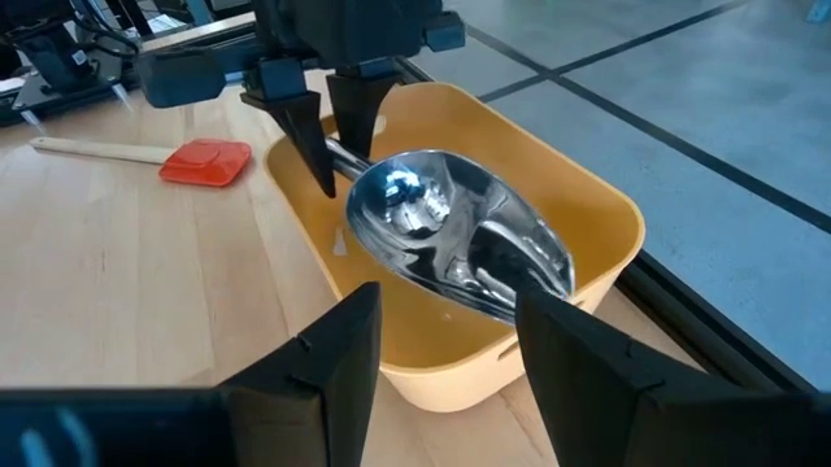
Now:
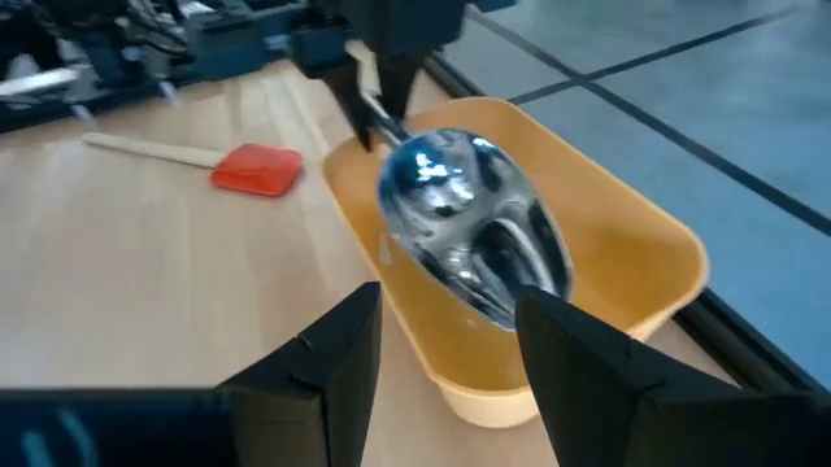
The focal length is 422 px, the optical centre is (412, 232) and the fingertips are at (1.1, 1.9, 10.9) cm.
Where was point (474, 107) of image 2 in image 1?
[422, 93]
